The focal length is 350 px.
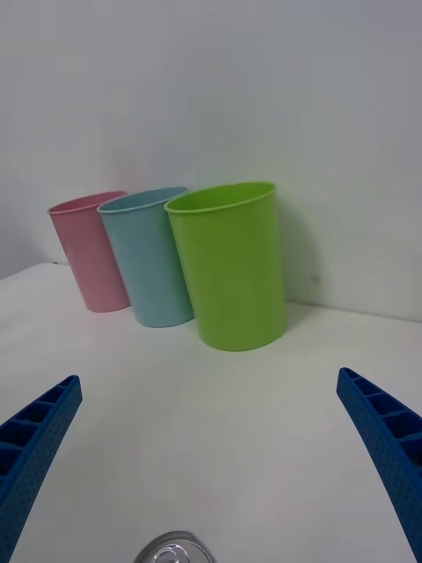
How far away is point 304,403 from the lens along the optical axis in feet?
1.335

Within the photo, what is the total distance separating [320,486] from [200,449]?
5.00 inches

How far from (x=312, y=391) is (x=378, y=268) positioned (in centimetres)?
21.7

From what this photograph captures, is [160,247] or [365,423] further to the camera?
[160,247]

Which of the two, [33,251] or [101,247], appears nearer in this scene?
[101,247]

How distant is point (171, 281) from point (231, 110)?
28.9cm

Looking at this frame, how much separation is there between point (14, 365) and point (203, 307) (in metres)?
0.359

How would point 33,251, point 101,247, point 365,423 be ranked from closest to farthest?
point 365,423 → point 101,247 → point 33,251

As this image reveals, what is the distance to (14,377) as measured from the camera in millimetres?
565

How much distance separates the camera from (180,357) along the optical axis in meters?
0.535

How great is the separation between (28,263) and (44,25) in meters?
0.792

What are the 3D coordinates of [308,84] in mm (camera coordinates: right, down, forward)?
(134, -265, 454)

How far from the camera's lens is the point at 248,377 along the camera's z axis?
46.5cm

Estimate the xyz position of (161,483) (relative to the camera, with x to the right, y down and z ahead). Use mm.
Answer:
(-46, 201, 346)

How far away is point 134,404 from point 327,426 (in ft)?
0.799

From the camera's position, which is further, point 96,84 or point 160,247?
point 96,84

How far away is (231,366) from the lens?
49.5 cm

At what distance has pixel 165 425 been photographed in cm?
41.6

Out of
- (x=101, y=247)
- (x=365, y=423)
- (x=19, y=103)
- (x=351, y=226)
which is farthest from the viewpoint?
(x=19, y=103)

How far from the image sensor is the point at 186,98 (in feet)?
1.868

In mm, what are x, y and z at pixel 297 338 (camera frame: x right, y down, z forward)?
(137, 82, 526)

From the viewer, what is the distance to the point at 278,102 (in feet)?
1.597

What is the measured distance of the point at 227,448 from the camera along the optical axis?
370 millimetres
